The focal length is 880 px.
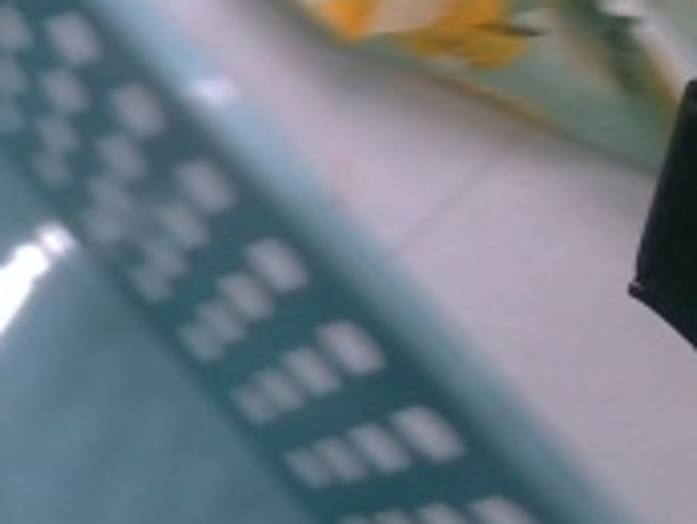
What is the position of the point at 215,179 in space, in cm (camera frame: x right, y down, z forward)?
(-1.8, -1.1, 12.0)

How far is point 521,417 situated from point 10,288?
109mm

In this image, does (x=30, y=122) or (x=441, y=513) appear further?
(x=30, y=122)

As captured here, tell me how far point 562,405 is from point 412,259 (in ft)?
0.15

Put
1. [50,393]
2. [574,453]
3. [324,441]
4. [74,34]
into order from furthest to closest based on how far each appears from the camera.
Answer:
[574,453], [50,393], [324,441], [74,34]

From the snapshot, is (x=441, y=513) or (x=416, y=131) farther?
(x=416, y=131)

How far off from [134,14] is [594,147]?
0.15 meters

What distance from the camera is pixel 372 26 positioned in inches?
8.17

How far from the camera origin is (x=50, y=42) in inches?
5.10

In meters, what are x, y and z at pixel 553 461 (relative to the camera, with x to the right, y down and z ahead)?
(0.023, 0.023, 0.114)

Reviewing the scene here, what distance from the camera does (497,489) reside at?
120 mm

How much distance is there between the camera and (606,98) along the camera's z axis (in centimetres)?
21.8

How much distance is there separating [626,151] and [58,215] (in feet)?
0.46

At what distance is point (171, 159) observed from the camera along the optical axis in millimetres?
126

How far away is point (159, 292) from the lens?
0.534 ft

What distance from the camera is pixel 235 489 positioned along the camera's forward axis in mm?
178

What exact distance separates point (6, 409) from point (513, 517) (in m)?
0.10

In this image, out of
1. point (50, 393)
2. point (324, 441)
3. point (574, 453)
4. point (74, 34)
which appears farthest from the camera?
point (574, 453)

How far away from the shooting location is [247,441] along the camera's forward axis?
7.02 inches

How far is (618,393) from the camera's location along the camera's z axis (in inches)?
8.51

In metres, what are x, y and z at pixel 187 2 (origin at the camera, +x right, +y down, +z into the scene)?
(-0.040, -0.064, 0.210)

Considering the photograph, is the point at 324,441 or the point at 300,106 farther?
the point at 300,106

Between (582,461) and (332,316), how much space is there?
0.11m
